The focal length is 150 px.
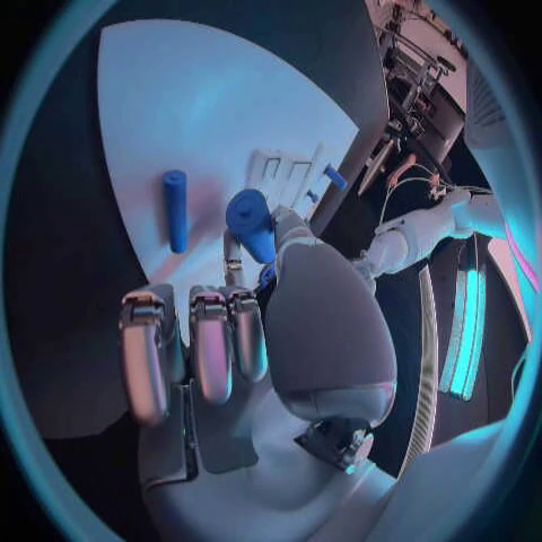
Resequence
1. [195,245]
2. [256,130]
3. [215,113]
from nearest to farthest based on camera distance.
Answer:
1. [215,113]
2. [256,130]
3. [195,245]

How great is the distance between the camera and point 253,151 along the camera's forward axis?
0.12 m

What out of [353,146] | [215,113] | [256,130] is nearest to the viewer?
[215,113]

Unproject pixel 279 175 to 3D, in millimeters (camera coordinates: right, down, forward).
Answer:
(12, -77, 145)

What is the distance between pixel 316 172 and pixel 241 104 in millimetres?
180

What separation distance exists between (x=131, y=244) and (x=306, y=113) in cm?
18.7

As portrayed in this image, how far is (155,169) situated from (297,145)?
147 mm

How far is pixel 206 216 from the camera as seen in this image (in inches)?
5.02

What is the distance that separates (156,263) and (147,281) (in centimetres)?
2.1

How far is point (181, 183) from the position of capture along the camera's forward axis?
0.245ft

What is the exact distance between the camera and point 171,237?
9.5 centimetres

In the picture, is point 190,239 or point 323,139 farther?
point 323,139

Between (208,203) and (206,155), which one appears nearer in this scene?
(206,155)

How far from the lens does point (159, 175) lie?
0.240 feet

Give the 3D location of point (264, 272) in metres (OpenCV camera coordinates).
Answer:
(-0.006, 0.005, 0.374)

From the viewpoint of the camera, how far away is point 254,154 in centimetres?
12.1

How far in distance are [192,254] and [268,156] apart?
0.10m

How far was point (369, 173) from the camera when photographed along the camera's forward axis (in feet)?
4.32

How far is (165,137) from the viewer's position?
0.06 m

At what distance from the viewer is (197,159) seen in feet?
0.29

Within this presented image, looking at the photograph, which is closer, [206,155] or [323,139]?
[206,155]

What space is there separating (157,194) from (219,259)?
4.57 inches

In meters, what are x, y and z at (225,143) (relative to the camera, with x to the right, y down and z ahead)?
(-0.031, -0.074, 0.094)
